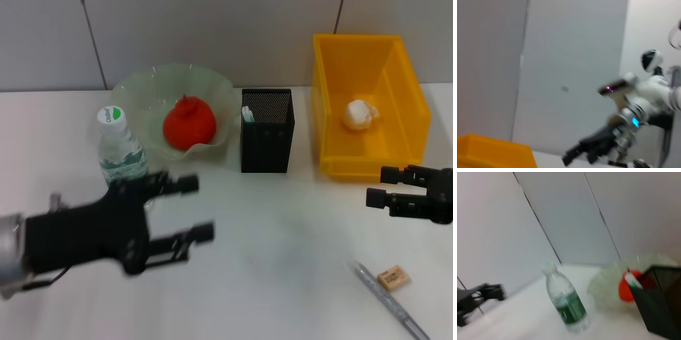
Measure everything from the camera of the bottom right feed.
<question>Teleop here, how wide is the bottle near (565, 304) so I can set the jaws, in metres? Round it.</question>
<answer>Approx. 0.06m.</answer>
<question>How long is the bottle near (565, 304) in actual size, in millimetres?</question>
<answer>Approx. 173mm.</answer>
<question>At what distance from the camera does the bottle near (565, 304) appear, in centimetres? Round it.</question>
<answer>Approx. 46cm.</answer>
